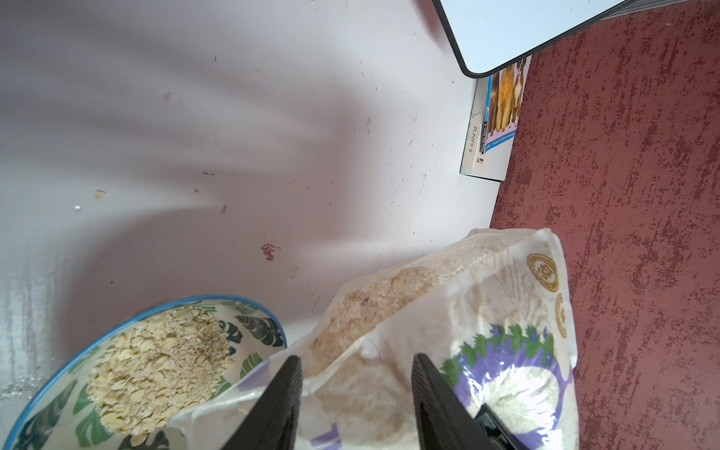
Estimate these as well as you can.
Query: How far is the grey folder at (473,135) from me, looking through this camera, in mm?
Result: 414 mm
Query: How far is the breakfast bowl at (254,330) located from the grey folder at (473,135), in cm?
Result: 40.8 cm
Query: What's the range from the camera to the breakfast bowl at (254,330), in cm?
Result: 17.8 cm
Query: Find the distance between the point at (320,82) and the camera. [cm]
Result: 21.1 cm
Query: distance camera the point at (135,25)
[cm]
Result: 13.0 cm
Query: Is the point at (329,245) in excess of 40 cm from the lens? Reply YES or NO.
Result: NO
